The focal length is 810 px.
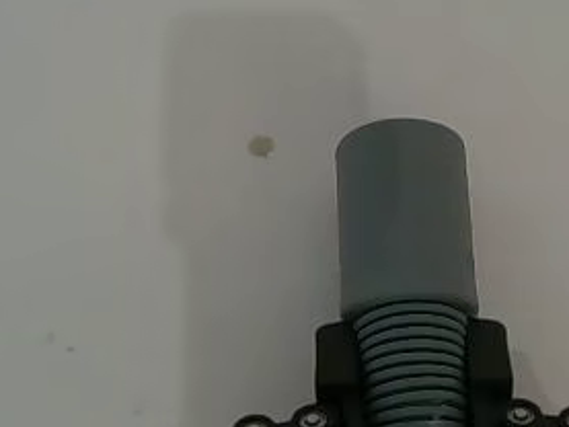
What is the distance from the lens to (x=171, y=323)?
16.1 centimetres

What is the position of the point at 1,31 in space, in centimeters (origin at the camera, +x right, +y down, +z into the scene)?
(-6.2, -4.0, 18.8)

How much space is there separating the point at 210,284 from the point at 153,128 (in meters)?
0.037

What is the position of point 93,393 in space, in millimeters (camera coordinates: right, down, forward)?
(-36, 34, 157)

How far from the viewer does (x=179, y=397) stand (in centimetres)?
15.5

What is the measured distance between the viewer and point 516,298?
6.32 inches

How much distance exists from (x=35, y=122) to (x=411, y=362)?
3.73 inches

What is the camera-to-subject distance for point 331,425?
5.78 inches

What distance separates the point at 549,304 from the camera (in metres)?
0.160

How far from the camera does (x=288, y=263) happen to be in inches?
6.50

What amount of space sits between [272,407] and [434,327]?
1.37 inches

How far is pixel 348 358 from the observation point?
156 millimetres

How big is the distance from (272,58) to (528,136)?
59mm

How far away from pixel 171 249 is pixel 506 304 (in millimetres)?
69

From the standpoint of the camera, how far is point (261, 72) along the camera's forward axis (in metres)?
0.181

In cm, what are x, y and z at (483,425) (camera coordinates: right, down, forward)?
(3.7, 3.9, 14.5)

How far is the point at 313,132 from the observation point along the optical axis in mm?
175

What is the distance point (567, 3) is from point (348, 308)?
9.0cm
